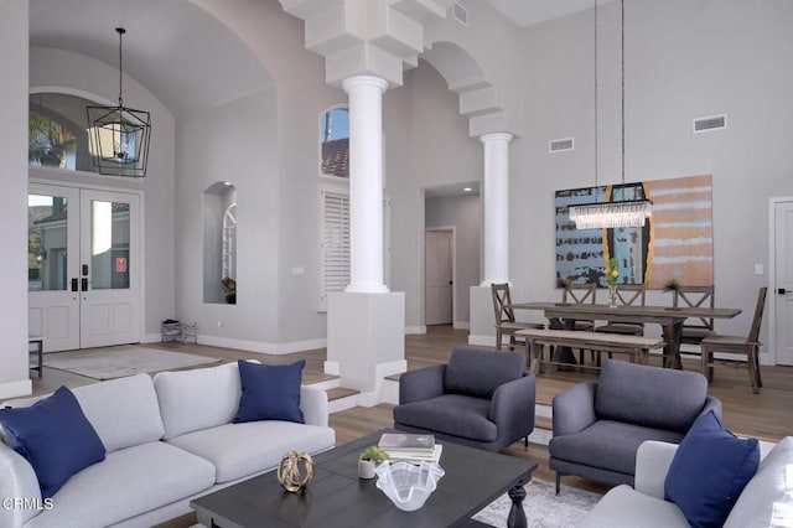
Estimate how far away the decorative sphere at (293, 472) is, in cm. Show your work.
Edge pixels: (295, 451), (295, 493)
Physical span ≈ 18.4 cm
Span in the image = 493 - 451 = 42 px
Focal length ≈ 530 px
Depth = focal length * physical span / span in the image = 530 * 18.4 / 42 = 232.2 cm
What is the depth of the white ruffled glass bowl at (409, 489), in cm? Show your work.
Edge pixels: (375, 474), (444, 474)
Physical span ≈ 27.8 cm
Span in the image = 444 - 375 = 69 px
Depth = focal length * physical span / span in the image = 530 * 27.8 / 69 = 213.5 cm
